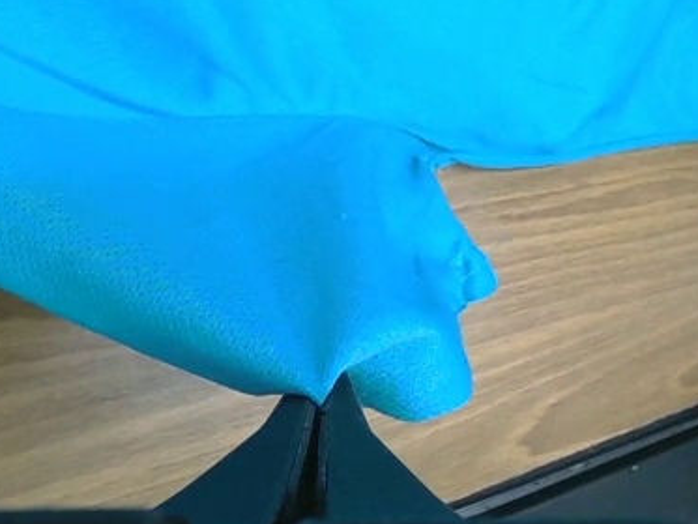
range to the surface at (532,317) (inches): 11.9
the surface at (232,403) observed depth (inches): 9.2
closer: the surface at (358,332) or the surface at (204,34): surface at (358,332)
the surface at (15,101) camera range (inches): 7.3
